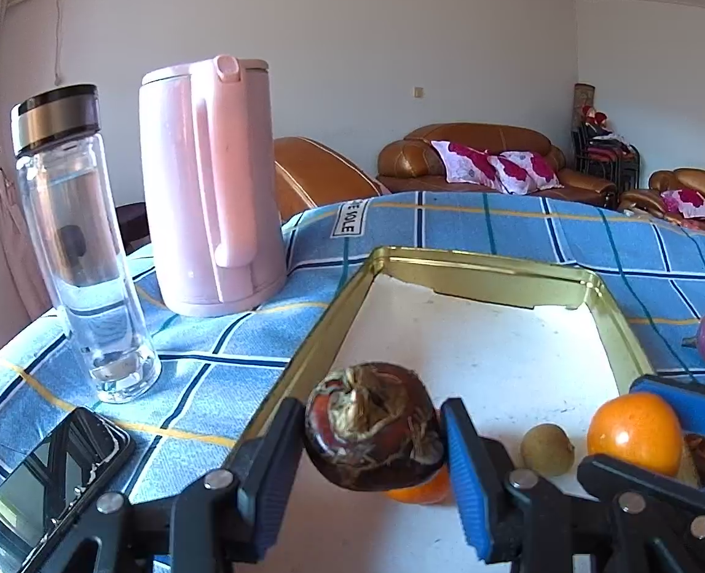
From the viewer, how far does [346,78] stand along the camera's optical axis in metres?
2.338

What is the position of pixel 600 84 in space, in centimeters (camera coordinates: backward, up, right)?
(-318.7, 241.8, 281.2)

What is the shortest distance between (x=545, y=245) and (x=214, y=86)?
0.351 metres

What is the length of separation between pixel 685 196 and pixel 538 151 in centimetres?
146.6

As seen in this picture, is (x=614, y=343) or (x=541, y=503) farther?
(x=614, y=343)

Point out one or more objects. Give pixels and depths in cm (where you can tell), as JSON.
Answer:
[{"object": "gold tray", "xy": [481, 265], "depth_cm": 30.2}, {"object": "dark fruit", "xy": [702, 458]}, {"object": "dark brown mangosteen", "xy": [374, 425], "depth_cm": 9.8}, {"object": "small brownish fruit", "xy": [549, 449], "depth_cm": 14.8}, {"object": "phone", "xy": [42, 501]}, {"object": "glass bottle", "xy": [75, 243]}]

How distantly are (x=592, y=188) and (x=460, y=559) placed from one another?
3.525 metres

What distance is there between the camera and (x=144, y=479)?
0.165 metres

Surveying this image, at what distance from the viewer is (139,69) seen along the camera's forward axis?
1672 mm

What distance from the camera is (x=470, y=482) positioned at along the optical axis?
7.5 centimetres

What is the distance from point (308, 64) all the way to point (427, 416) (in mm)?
2590

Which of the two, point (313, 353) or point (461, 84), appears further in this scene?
point (461, 84)

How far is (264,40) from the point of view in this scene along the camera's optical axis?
1.968 meters

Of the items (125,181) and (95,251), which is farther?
(125,181)

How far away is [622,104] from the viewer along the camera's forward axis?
3033 millimetres

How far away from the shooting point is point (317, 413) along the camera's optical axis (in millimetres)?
103

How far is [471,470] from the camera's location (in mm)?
77

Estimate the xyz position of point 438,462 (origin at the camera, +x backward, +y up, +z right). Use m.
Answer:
(-0.097, -0.050, 0.024)
